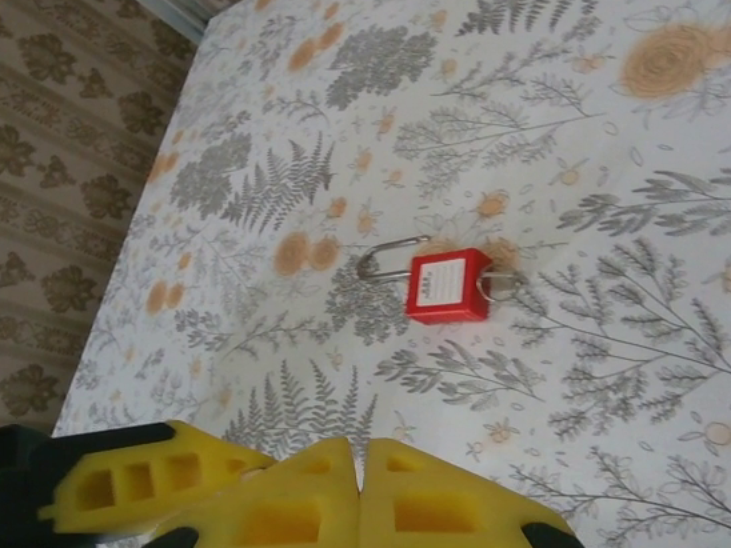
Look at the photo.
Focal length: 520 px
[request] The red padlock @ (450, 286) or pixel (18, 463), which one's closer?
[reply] Pixel (18, 463).
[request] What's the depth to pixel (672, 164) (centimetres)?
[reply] Roughly 26.3 cm.
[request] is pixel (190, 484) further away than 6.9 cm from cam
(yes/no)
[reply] Yes.
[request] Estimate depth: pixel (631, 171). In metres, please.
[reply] Roughly 0.275 m.
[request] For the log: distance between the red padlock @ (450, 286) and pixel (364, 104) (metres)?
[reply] Roughly 0.216 m.
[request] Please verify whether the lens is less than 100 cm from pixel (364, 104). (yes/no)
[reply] Yes.
